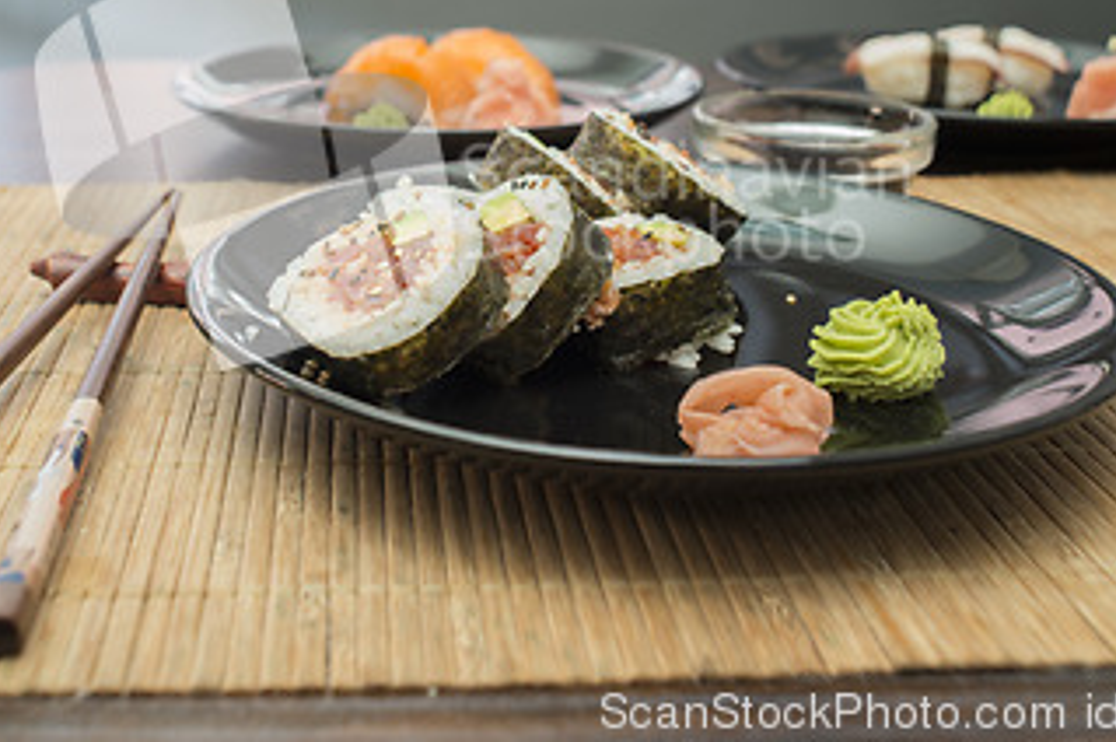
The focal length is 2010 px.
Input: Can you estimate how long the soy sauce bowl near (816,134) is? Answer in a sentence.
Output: It's 8.9 cm long.
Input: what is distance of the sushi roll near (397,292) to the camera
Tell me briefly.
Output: 51.8 cm, roughly.
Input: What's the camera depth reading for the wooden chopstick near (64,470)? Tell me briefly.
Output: About 47.9 cm.
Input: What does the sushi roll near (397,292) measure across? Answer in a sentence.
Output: It measures about 5.3 cm.
